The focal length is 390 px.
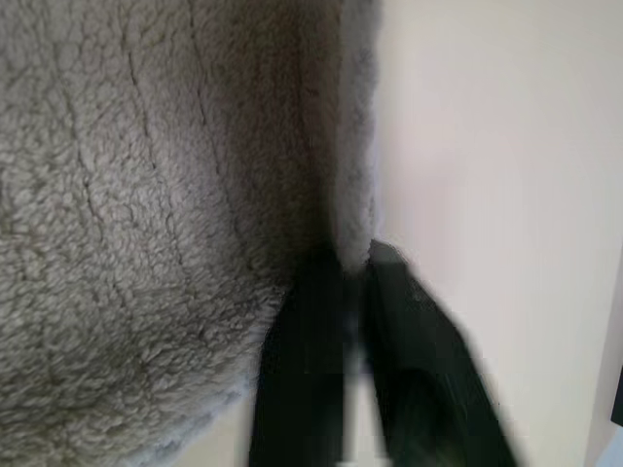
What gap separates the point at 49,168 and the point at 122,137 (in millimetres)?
12

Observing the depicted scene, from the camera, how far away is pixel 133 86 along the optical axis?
0.07 metres

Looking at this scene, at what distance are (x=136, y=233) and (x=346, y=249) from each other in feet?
0.13

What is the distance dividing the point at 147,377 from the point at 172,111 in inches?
1.95

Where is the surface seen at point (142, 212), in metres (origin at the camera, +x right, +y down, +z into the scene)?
(-0.030, -0.004, 0.070)

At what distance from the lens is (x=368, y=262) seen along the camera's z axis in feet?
0.24

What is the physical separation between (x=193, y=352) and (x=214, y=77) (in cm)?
5.4

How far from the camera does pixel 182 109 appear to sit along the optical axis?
70 millimetres

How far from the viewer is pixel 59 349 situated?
0.216 ft

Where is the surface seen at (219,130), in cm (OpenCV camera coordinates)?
(-1.7, -2.0, 7.5)

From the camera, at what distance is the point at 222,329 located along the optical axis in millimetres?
80

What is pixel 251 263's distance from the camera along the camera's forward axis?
3.25 inches

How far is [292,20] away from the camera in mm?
78

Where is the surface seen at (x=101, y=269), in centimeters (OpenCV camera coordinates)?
(-3.7, 0.6, 6.8)

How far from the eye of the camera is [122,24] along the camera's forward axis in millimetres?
63

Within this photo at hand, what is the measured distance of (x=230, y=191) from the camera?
7.8 cm
